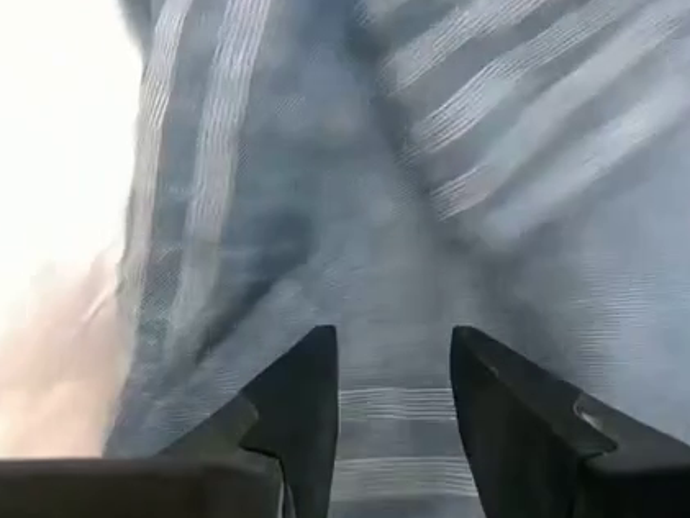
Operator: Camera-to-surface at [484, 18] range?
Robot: Around 16.9 centimeters.
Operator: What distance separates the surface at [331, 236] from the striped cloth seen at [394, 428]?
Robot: Around 6.3 centimeters.
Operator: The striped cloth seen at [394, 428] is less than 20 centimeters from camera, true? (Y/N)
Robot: Y.
